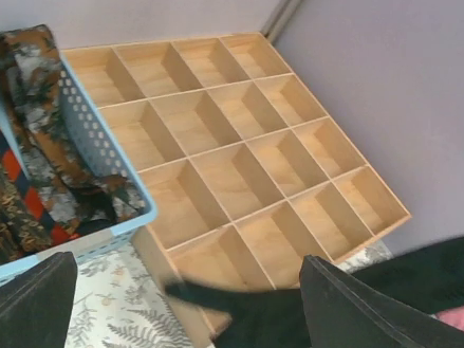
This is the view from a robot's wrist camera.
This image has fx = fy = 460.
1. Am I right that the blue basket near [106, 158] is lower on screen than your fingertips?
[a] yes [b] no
b
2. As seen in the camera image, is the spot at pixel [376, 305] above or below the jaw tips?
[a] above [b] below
b
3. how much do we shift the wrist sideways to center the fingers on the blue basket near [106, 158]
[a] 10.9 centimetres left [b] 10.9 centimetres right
a
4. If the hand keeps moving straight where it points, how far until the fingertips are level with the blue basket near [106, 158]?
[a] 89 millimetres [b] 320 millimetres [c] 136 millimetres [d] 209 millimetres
b
